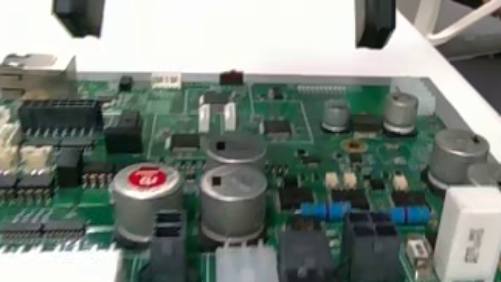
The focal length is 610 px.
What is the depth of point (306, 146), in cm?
22.0
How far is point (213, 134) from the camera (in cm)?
22.3
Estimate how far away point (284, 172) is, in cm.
20.2
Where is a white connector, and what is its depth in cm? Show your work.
Location: (239, 276)
Edges: (216, 279), (277, 276)
Apparent size = sqrt((277 - 216)**2 + (279 - 276)**2) = 61 px
True size ~ 1.4 cm
Distance = focal length * true size / apparent size = 610 * 1.4 / 61 = 14.0 cm
